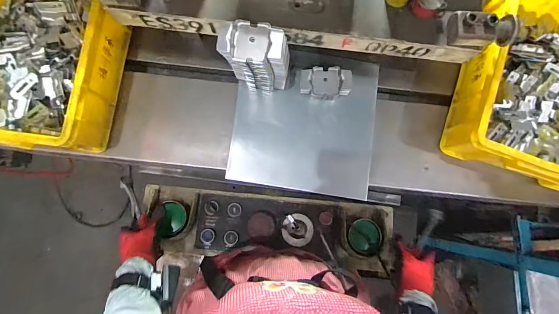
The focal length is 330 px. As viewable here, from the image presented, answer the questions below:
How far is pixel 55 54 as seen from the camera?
0.587 metres

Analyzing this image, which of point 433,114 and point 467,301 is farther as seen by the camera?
point 467,301

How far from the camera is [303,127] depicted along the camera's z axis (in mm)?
614

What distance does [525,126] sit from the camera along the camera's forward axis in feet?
1.864

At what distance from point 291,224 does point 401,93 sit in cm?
35.3

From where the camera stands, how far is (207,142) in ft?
2.059

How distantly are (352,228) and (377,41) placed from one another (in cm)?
38.4

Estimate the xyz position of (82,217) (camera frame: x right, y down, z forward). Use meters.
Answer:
(-0.987, 0.304, 1.643)

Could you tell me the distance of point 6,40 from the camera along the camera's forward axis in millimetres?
588

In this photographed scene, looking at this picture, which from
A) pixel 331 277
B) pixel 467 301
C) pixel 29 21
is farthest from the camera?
pixel 467 301

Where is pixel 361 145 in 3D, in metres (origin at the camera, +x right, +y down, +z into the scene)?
(0.154, -0.021, 0.620)

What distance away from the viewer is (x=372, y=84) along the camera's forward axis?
0.631 meters

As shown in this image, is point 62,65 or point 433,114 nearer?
point 62,65

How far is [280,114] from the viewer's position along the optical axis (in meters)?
0.621

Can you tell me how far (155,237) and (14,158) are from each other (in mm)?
365

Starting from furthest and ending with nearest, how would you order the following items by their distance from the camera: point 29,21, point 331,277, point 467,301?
point 467,301 → point 29,21 → point 331,277

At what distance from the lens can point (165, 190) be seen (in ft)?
2.432

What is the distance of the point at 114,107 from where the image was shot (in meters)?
0.616

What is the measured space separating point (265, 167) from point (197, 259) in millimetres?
274

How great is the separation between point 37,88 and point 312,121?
0.489 metres

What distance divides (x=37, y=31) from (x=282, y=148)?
497mm

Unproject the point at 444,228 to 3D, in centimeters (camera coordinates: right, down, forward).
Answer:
(64.7, 28.0, 128.3)

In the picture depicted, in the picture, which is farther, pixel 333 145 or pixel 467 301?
pixel 467 301
